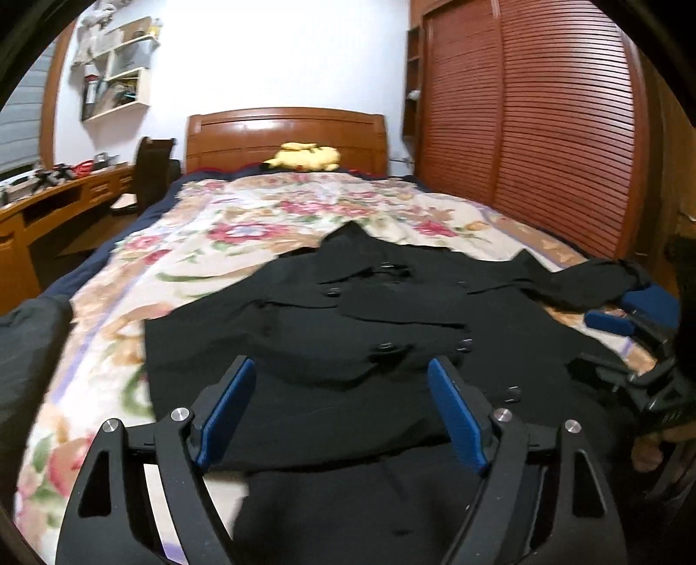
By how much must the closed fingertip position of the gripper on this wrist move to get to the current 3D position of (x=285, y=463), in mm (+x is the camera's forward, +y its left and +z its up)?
(29, 40, -85)

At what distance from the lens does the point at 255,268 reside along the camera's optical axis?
1.500 ft

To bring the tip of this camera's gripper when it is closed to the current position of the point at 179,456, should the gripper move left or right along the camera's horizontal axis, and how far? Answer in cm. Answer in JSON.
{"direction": "left", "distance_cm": 4.3}

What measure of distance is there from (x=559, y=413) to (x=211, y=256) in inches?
23.53

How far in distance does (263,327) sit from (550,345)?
352 millimetres

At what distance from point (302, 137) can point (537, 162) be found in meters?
1.457

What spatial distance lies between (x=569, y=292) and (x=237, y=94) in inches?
82.56

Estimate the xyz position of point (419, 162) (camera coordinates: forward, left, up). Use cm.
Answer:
(157.6, -51.3, 86.1)

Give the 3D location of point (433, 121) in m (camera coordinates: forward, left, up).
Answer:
(1.345, -0.563, 1.059)

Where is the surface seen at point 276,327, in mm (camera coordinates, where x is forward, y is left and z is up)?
(282, 70, -37)

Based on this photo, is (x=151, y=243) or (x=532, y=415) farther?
(x=151, y=243)

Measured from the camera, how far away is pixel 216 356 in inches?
9.58

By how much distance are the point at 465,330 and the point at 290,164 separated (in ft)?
5.026

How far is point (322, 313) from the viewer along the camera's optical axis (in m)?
0.314

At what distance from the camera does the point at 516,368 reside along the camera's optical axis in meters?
0.238

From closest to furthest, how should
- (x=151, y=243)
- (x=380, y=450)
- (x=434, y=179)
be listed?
(x=380, y=450), (x=151, y=243), (x=434, y=179)

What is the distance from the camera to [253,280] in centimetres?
37.3

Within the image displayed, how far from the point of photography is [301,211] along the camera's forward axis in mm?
852

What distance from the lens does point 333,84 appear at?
5.050ft

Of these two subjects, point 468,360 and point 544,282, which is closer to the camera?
point 468,360

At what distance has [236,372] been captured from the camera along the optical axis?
96 mm

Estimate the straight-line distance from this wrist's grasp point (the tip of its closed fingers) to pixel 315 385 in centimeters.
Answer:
11.6

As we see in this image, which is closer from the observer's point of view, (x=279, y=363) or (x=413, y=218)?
(x=279, y=363)

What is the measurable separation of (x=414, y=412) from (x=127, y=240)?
0.823 meters

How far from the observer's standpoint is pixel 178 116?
1.356 metres

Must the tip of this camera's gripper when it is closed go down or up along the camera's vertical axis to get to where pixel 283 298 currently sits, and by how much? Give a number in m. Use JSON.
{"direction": "up", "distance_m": 0.028}

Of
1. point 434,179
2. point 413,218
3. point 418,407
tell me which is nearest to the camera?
point 418,407
